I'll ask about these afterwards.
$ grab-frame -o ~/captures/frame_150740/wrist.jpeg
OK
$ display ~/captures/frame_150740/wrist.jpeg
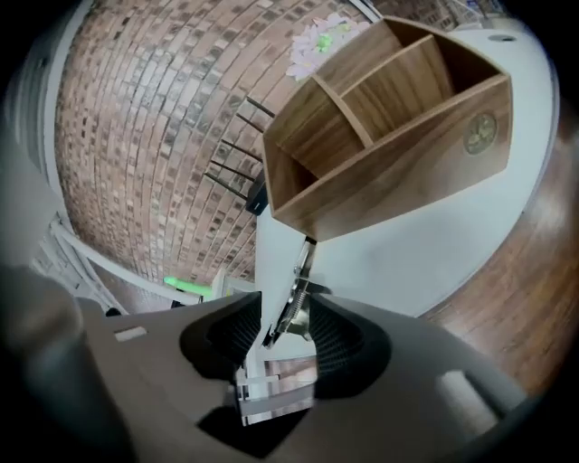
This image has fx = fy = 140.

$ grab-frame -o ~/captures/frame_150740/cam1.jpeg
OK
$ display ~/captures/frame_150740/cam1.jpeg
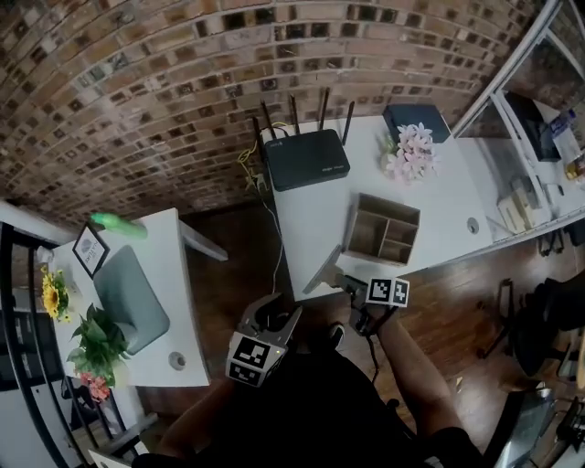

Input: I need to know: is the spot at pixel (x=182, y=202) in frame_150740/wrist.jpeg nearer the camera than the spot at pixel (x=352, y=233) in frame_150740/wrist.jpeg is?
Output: No.
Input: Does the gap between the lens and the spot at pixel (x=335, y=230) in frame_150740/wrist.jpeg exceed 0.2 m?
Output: No.
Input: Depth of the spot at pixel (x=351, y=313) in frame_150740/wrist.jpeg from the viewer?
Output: Roughly 0.059 m.
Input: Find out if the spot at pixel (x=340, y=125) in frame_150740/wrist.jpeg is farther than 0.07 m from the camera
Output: Yes.
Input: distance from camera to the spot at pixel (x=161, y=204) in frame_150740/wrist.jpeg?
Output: Roughly 0.567 m.
